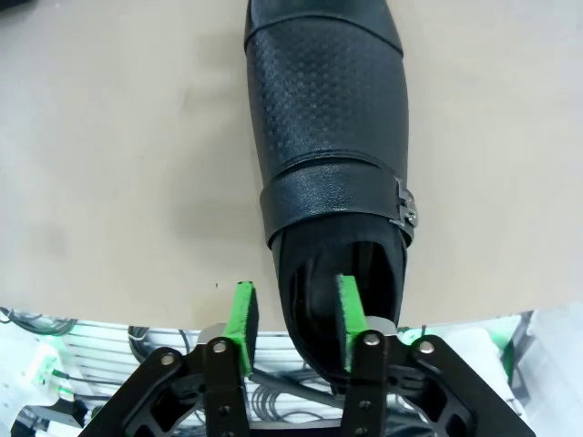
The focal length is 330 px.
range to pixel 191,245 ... 24 centimeters
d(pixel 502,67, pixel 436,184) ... 10 centimeters
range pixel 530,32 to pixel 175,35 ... 25 centimeters
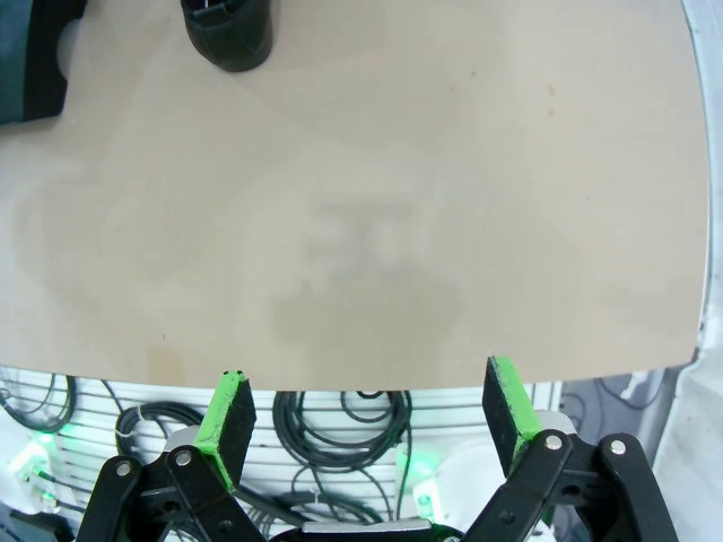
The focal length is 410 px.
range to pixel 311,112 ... 34 centimeters
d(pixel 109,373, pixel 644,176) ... 60 centimeters
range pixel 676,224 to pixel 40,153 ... 70 centimeters
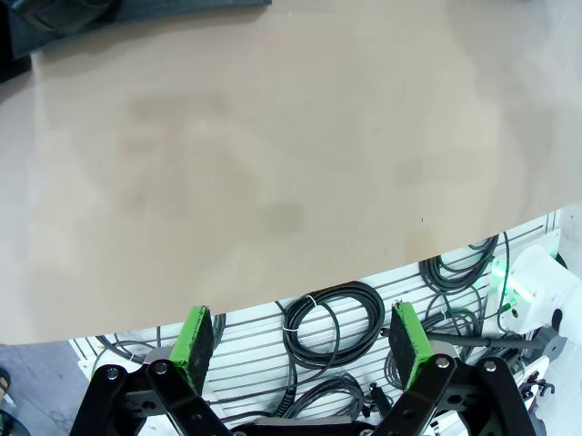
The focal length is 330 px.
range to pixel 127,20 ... 18 centimeters
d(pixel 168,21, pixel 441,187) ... 32 centimeters
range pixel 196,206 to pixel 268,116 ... 11 centimeters
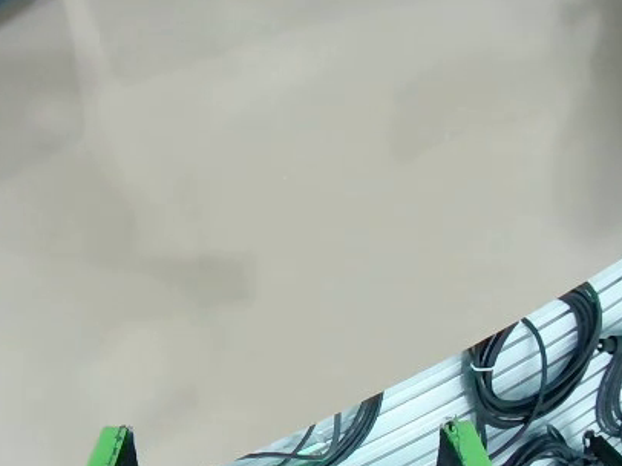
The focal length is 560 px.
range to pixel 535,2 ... 29 centimeters
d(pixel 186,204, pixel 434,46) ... 15 centimeters
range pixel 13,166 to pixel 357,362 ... 23 centimeters
